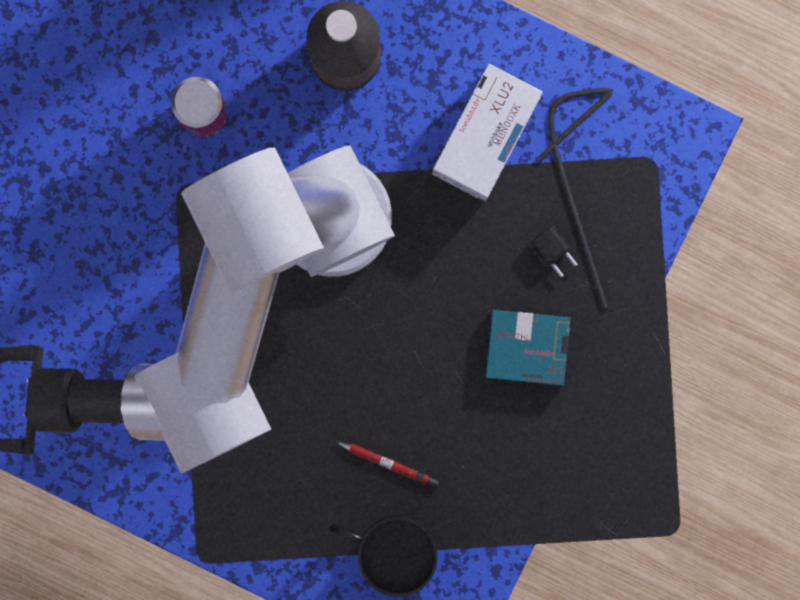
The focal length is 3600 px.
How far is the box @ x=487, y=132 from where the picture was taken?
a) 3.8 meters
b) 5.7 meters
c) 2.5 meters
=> a
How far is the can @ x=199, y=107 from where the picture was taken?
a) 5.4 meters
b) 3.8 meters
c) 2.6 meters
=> b
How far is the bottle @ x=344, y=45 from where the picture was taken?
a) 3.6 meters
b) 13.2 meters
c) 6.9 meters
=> a
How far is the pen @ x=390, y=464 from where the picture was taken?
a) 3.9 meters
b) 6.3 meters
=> a
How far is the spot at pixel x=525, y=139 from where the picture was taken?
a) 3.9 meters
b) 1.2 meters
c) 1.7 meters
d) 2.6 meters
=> a
